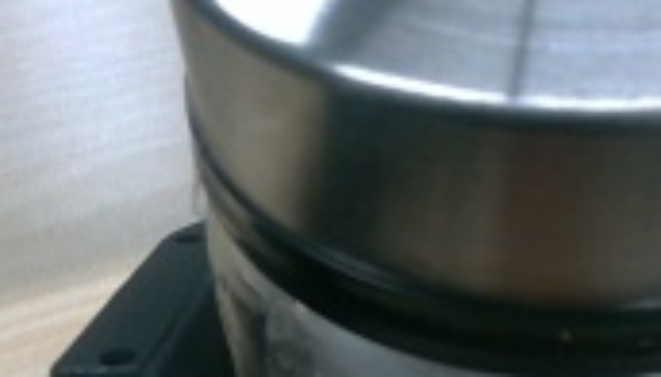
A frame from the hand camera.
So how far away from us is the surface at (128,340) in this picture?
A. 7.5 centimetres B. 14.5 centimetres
A

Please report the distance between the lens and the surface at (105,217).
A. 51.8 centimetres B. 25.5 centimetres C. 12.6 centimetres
B

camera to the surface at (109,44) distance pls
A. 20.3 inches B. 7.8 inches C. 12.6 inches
C

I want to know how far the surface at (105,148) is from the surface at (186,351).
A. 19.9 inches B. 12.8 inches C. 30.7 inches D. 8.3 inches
D

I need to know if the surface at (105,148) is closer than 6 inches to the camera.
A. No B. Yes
A

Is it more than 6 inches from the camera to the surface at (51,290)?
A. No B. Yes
B

